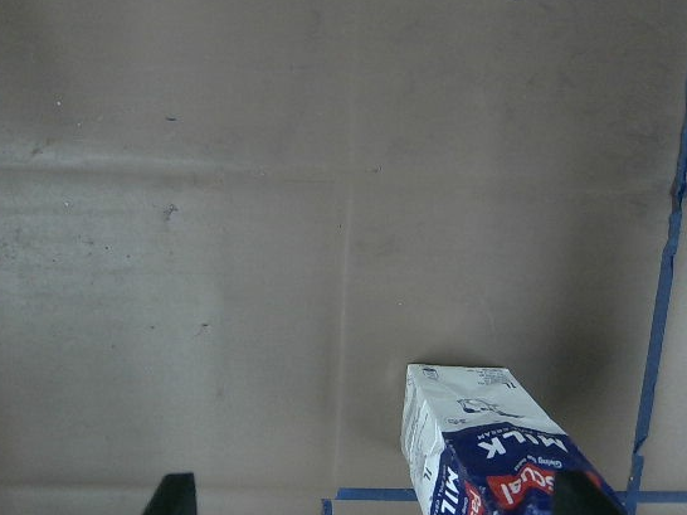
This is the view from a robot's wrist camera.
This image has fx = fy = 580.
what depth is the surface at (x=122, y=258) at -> 39.7 cm
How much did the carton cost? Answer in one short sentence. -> I can't tell the carton's price from the photo.
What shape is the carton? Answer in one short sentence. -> The carton is a rectangular box.
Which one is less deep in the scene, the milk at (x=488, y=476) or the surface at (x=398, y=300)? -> The milk at (x=488, y=476)
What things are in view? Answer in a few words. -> A milk carton, blue tape, a brownish-grey surface and dark gripper tips.
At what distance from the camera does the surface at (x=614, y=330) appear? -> 42.9 cm
